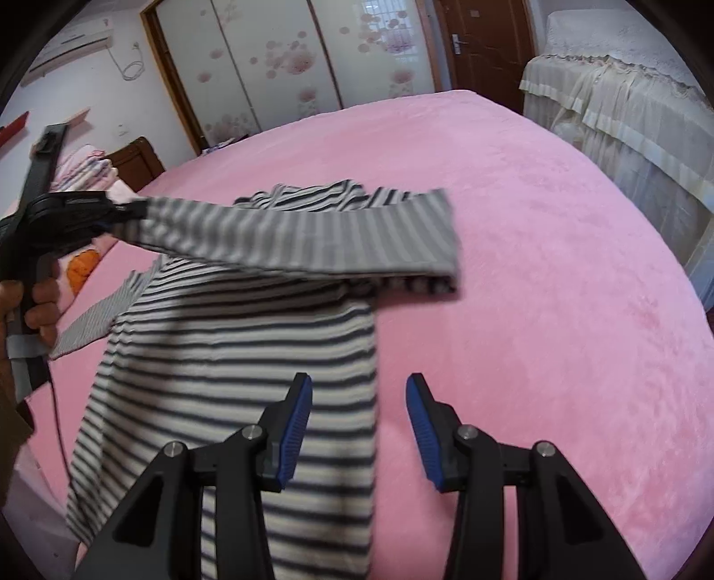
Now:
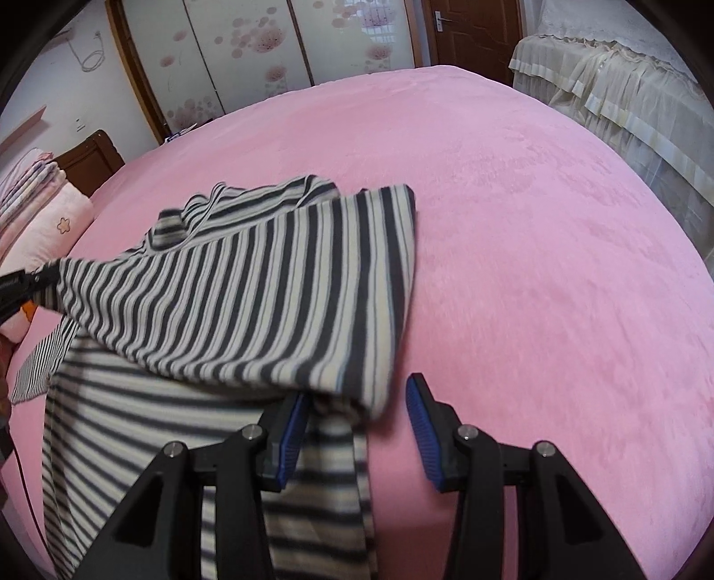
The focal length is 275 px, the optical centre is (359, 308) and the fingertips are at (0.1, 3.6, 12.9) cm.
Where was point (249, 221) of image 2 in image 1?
[306, 207]
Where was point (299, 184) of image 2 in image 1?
[340, 184]
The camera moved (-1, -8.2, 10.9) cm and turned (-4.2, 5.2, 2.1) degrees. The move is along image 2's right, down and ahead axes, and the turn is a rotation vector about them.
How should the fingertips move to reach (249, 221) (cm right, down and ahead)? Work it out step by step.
In image 1: (306, 207)
Lens distortion: small
With the camera's turn undone = (306, 207) rotated by (4.2, -5.2, -2.1) degrees = (273, 183)
Shift in y = 183 - 221 = -38 px
Pixels from centre = 183 - 308 = -125 px
Depth = (focal length · move down - pixels from centre · move ahead) / shift = (275 · (-8.2) - (-125) · 10.9) / (-38) = (-2255 - (-1362.5)) / (-38) = -892.5 / (-38) = 23.5 cm
Right of the camera ≈ -10.3 cm
Down from the camera ≈ -8.2 cm
From the fingertips = (right, down, depth) - fingertips = (-10.3, -8.2, 23.5) - (0.1, 3.6, 12.9) = (-10.4, -11.8, 10.6) cm
Between the fingers? no
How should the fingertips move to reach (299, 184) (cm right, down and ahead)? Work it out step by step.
In image 1: (340, 184)
Lens distortion: too large to triangulate
Depth by eye ≈ 22.6 cm
Right of the camera ≈ -5.4 cm
Down from the camera ≈ -11.2 cm
From the fingertips = (right, down, depth) - fingertips = (-5.4, -11.2, 22.6) - (0.1, 3.6, 12.9) = (-5.5, -14.8, 9.7) cm
Between the fingers? no
